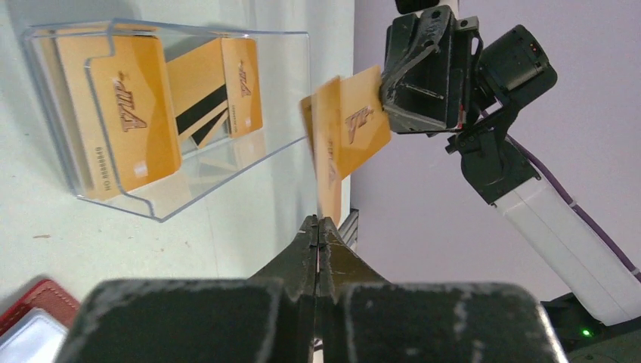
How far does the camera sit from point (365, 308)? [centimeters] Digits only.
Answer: 3.2
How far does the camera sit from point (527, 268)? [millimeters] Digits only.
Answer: 688
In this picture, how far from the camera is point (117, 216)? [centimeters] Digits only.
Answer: 20.9
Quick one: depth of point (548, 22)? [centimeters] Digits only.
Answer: 52.5
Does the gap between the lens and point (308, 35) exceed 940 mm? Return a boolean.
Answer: False
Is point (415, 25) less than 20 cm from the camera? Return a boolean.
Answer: False
